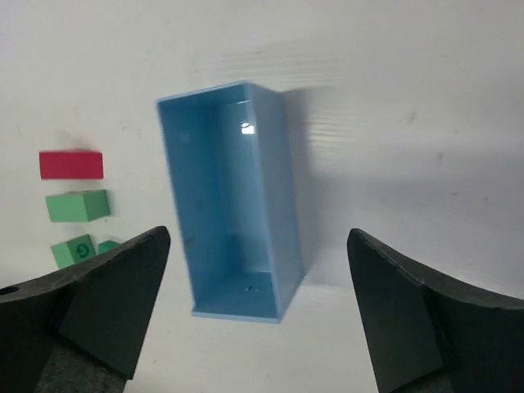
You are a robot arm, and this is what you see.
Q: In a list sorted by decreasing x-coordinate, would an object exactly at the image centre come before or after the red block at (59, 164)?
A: before
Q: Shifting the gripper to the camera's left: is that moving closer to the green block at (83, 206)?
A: yes
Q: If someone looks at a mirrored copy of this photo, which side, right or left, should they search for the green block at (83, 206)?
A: right
